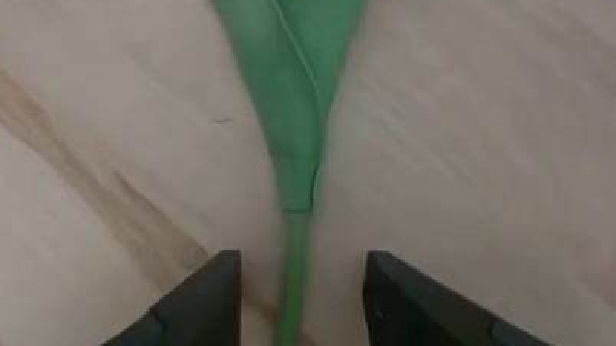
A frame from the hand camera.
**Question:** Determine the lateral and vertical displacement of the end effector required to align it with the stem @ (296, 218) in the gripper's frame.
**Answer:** 0.003 m left; 0.012 m up.

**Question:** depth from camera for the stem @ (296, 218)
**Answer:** Approximately 0.105 m.

